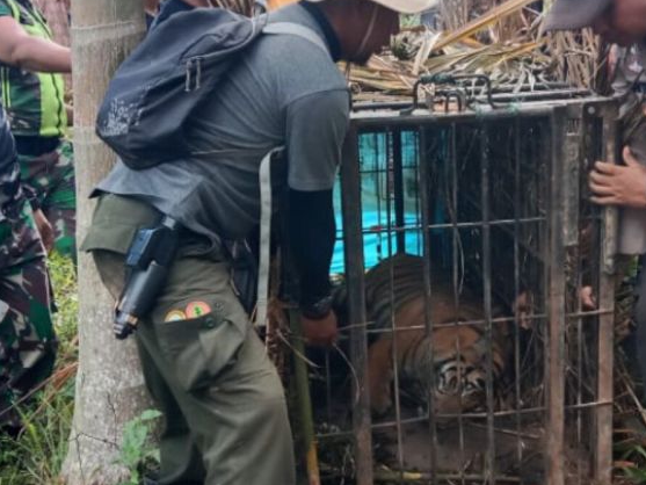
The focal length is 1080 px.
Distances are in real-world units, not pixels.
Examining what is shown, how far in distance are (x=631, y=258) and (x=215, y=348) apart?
68.6 inches

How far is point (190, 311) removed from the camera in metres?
2.91

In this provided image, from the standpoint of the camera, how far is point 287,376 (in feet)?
11.5

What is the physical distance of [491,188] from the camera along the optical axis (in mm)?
3853

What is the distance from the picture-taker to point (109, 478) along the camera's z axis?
3.72 metres

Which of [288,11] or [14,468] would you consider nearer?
[288,11]

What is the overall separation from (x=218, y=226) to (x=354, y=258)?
60 centimetres

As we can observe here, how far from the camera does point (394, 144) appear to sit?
388 cm

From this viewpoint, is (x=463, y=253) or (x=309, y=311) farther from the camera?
(x=463, y=253)

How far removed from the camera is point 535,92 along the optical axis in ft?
11.8

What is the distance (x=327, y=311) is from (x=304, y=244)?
0.86 ft

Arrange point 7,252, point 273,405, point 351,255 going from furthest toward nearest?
point 7,252
point 351,255
point 273,405

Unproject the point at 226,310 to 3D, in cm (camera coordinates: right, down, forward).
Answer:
(-25, 18, 293)

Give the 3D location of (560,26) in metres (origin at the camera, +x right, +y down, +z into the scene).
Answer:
(0.71, -0.65, 3.20)

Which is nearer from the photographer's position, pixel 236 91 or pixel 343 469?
pixel 236 91

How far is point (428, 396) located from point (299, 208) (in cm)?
96

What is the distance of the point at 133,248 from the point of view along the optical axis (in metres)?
2.94

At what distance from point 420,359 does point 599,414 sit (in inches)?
26.1

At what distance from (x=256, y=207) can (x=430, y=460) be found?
121cm

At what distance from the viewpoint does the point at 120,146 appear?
298 cm

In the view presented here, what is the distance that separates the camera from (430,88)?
11.7 feet

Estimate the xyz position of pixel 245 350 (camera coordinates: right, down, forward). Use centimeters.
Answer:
(-21, 29, 293)

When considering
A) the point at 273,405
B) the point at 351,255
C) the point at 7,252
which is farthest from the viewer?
the point at 7,252
